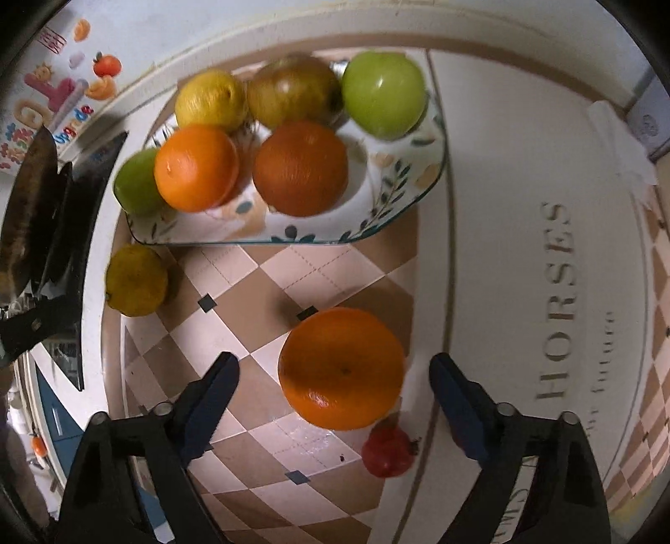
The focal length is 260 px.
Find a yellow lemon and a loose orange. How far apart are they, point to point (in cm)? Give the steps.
Yellow lemon: at (136, 280), depth ~ 14.4 cm
Loose orange: at (341, 368), depth ~ 10.4 cm
Offset in the image plane ~ 14.7 cm
Depth offset = 14.4 - 10.4 = 4.0 cm
Total distance = sqrt(offset in the image plane**2 + depth offset**2) = sqrt(14.7**2 + 4.0**2) = 15.2 cm
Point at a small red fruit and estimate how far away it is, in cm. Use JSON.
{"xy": [387, 454], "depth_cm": 11.6}
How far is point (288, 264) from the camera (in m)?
0.165
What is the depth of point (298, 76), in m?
0.114
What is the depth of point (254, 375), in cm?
16.1
